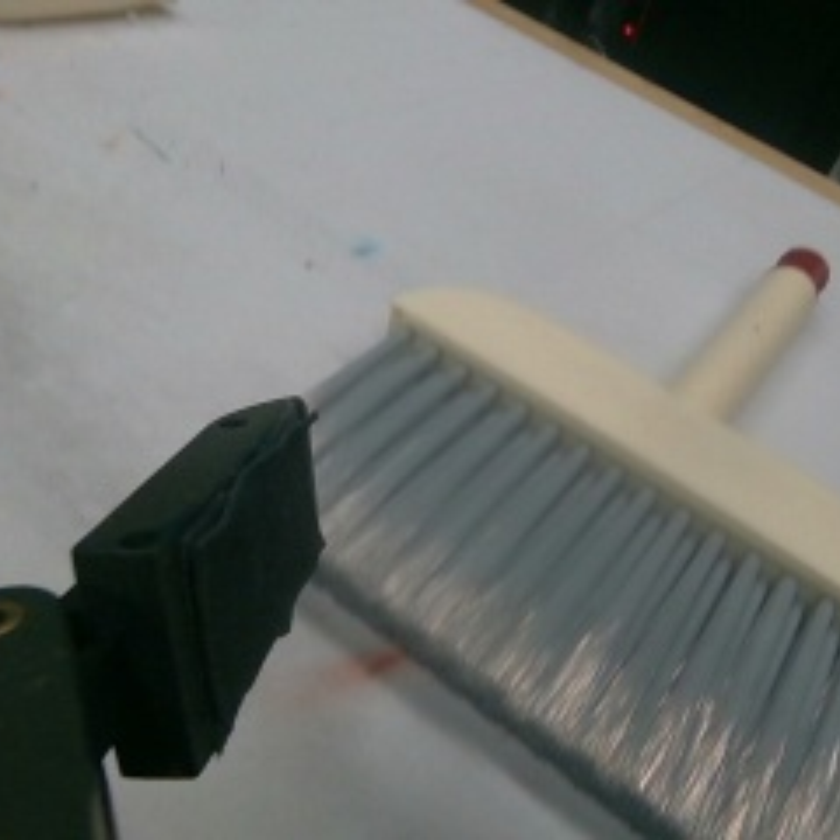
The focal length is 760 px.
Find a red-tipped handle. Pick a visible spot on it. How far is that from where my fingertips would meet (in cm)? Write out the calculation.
Where the fingertips would meet: pixel (591, 464), depth ≈ 11.2 cm
Red-tipped handle: pixel (750, 330), depth ≈ 24.8 cm
Forward = object depth - fingertip depth = 24.8 - 11.2 = 13.6 cm
Right of the fingertips ≈ 6.3 cm
Down from the fingertips ≈ -3.5 cm
Straight-line distance = √(forward² + right² + down²) = √(13.6² + 6.3² + (-3.5)²) = 15.4 cm
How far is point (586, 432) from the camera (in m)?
0.19
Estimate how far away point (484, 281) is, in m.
0.26
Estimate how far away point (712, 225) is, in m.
0.35
